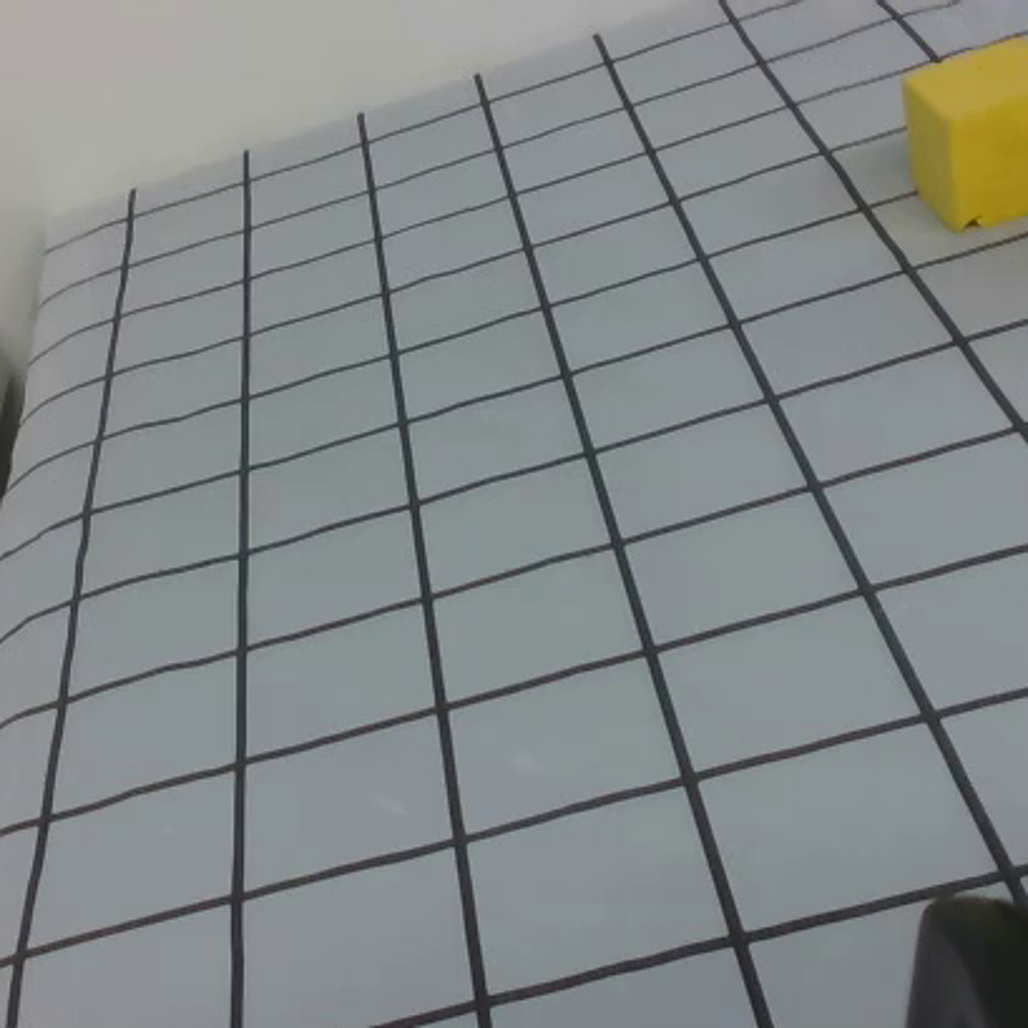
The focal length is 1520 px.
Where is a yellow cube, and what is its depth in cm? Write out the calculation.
Pixel: (989, 111)
Edges: (973, 53), (1017, 215)
Apparent size = √((1017 − 973)² + (215 − 53)²) = 168 px
Actual size ≈ 4.9 cm
Distance from the camera = focal length × actual size ÷ apparent size = 1520 × 4.9 ÷ 168 = 44.3 cm
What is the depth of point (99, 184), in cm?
64.9
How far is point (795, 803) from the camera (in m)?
0.307
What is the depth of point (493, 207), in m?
0.556
